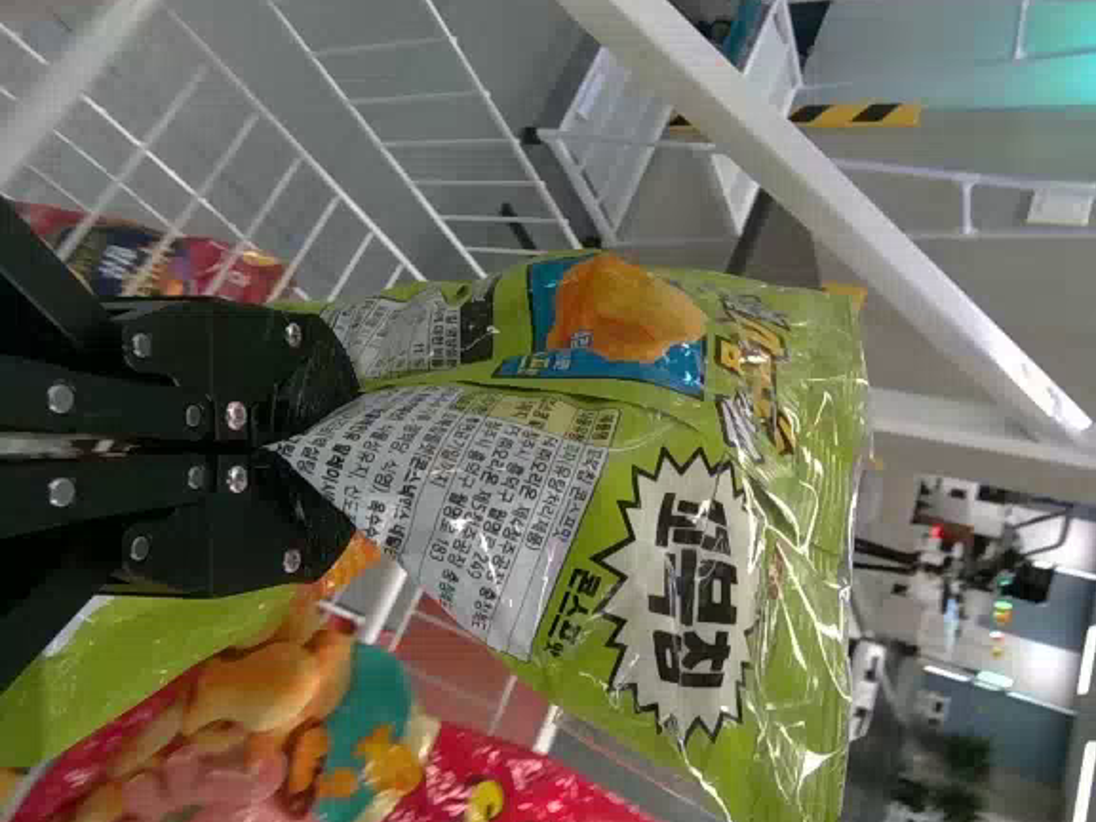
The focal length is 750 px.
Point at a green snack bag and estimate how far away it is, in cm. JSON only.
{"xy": [606, 451], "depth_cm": 13.3}
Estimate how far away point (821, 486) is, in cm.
16.5
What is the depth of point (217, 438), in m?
0.133
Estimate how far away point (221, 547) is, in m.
0.134
